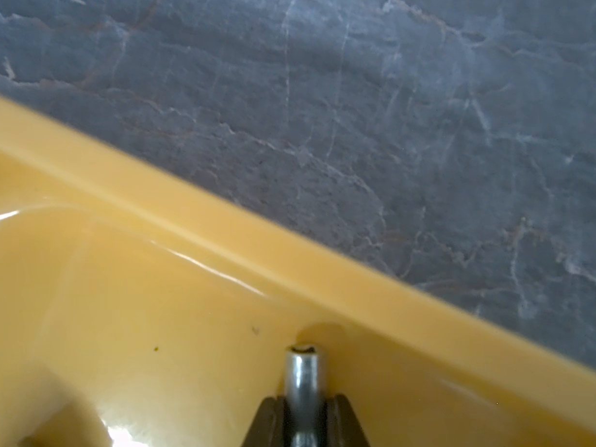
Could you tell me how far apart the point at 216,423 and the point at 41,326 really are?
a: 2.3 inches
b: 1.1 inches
a
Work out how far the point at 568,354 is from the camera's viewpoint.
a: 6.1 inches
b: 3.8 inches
b
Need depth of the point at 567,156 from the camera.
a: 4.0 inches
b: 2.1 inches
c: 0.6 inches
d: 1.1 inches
a
